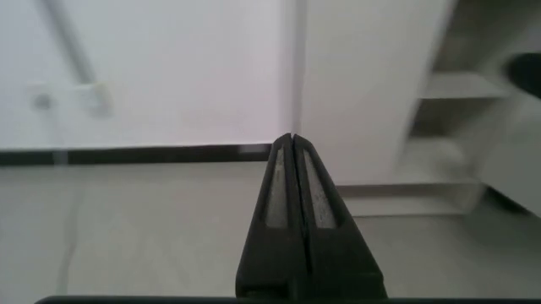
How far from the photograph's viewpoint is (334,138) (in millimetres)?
521

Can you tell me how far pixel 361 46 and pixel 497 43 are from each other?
0.355 meters

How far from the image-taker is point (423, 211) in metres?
0.692

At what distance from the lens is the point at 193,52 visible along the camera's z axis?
639 millimetres

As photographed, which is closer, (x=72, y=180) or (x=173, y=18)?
(x=173, y=18)

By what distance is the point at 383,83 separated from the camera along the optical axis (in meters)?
0.455

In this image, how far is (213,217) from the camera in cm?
68.5

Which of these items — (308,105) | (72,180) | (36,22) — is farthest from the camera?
(72,180)

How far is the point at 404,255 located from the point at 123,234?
660 mm

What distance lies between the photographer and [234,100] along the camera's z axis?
70.9cm

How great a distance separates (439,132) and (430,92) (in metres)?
0.225

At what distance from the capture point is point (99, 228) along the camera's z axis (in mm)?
666

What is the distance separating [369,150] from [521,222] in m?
0.485

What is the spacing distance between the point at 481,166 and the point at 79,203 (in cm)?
97.7

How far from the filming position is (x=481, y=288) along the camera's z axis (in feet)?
1.850

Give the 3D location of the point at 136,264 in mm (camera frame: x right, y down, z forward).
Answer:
(-291, 243, 599)

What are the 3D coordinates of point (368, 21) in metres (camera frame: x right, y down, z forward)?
(0.147, -0.195, 0.395)

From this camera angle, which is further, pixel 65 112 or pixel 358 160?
pixel 65 112

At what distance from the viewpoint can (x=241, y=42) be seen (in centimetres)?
62.7

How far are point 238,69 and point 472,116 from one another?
55.2cm

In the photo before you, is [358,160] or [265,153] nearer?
[358,160]

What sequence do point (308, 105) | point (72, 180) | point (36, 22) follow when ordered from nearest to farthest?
point (308, 105) < point (36, 22) < point (72, 180)

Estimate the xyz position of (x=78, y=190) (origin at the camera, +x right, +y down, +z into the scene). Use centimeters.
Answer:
(-52.7, 9.8, 75.0)
